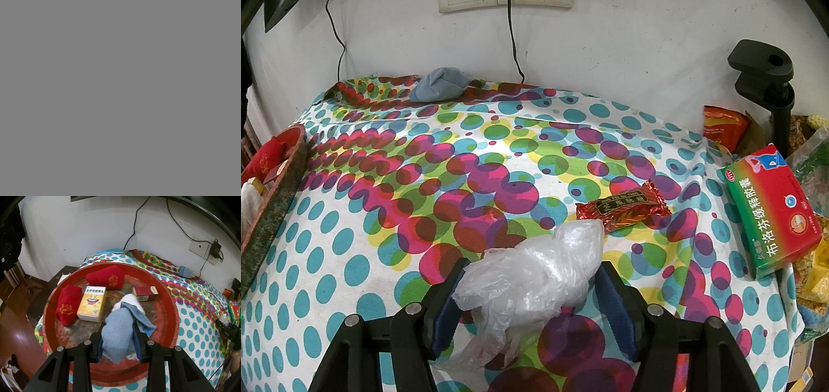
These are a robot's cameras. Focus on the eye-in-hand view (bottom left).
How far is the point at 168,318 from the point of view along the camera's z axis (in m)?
0.202

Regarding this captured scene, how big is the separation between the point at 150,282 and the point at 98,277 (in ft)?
0.499

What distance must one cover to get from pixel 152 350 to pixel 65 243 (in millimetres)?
700

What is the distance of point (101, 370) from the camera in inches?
5.54

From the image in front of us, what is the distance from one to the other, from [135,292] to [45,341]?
9.28 inches

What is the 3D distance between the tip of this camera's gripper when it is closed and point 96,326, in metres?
0.089

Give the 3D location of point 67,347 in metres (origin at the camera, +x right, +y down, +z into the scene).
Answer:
(-0.113, 0.105, 0.162)

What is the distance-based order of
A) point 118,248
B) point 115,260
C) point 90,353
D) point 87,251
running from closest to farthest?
point 90,353 → point 115,260 → point 118,248 → point 87,251

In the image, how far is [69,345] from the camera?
0.165 metres

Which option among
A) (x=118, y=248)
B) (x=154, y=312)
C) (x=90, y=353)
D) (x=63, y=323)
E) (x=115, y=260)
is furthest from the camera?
(x=118, y=248)

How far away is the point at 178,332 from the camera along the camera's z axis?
0.151 meters

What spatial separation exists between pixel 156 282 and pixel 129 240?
25.0 centimetres

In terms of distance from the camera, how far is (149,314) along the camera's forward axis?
0.219 m

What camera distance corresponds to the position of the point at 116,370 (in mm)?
142

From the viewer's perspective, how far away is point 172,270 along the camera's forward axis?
1.150 feet

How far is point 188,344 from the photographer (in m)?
0.165

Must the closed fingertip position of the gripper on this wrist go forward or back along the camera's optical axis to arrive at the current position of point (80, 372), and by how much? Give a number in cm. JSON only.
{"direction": "back", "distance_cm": 8.9}

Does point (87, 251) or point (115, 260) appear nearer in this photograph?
point (115, 260)

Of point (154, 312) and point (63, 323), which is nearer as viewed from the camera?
point (63, 323)

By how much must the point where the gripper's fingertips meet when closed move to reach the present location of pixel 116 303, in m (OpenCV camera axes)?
(-0.004, -0.026, 0.068)

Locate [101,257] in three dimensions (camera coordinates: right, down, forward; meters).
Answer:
(-0.071, -0.172, 0.342)

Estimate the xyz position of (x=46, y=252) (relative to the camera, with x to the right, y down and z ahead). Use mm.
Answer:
(-682, -448, 580)

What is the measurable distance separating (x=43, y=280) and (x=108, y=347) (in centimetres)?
154.7

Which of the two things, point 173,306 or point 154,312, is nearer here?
point 173,306

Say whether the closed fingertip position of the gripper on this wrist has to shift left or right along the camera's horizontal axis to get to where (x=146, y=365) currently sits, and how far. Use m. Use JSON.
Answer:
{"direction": "right", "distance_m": 0.053}

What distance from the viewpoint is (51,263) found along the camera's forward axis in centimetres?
67.7

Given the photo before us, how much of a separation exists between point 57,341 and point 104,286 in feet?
0.590
